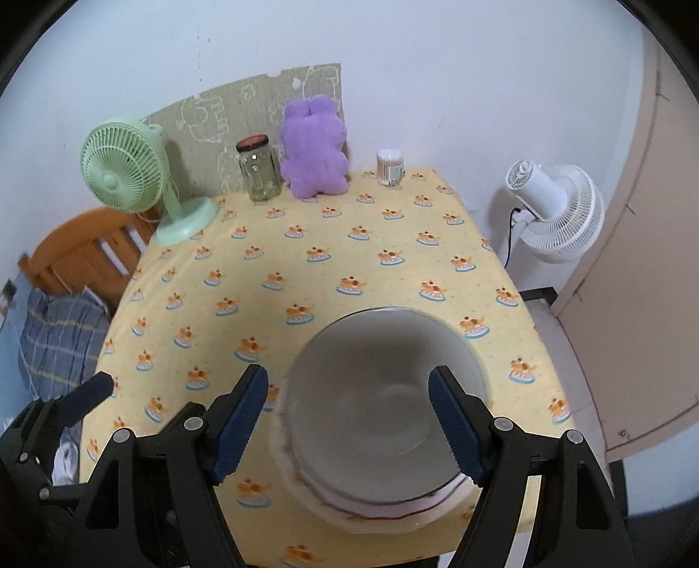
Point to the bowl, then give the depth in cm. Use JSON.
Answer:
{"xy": [389, 406], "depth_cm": 17.5}

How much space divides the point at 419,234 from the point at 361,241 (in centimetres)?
9.9

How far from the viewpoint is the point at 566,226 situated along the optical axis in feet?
1.505

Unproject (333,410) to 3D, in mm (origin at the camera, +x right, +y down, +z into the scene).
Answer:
(-9, 71, 164)

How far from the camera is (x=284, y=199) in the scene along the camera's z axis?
1.772 feet

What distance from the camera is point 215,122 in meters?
0.453

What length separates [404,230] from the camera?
0.442 m

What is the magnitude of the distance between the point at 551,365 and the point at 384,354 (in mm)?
258

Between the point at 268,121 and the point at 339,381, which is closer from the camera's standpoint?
the point at 339,381

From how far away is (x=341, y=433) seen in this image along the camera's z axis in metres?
0.157

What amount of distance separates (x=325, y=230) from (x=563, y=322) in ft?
4.220

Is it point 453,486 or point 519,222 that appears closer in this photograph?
point 453,486

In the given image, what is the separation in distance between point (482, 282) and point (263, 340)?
12.44 inches

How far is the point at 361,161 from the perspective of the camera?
58.2cm

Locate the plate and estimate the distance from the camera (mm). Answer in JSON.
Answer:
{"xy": [376, 520], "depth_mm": 160}

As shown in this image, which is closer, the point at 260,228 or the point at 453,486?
the point at 453,486

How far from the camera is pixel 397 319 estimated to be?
178 mm

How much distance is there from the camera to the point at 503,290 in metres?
0.349

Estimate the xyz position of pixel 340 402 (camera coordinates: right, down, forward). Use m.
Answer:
(-0.005, 0.068, 0.168)
